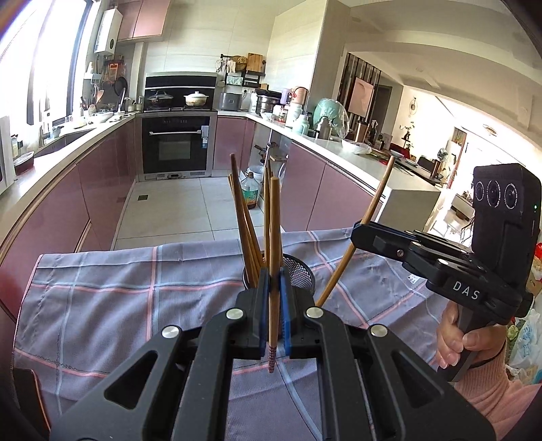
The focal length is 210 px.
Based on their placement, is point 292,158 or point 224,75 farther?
point 224,75

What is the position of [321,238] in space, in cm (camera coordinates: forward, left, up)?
(47.4, -11.3, -4.4)

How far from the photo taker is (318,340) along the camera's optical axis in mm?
68

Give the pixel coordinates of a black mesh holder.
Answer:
[299, 271]

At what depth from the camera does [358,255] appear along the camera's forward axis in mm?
442

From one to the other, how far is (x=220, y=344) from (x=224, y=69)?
2885 millimetres

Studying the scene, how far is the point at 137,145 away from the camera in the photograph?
69.96 inches

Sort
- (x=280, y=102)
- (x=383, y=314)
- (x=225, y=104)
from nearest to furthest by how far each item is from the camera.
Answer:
(x=383, y=314)
(x=280, y=102)
(x=225, y=104)

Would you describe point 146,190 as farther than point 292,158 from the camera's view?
Yes

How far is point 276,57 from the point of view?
1.984 meters

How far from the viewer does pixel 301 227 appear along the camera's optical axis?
53.08 inches

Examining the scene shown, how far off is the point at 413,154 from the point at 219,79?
4.400 metres

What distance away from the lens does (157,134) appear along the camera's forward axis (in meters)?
1.802

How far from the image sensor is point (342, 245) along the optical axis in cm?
47.7

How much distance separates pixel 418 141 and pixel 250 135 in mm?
4143

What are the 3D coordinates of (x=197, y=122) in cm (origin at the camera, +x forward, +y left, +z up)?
(195.0, 79.3, 102.2)

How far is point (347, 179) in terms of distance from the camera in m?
0.917

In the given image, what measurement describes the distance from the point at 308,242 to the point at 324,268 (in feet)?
0.251

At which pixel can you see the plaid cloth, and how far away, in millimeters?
[118,291], 253 millimeters

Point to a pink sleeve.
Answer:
[489, 390]
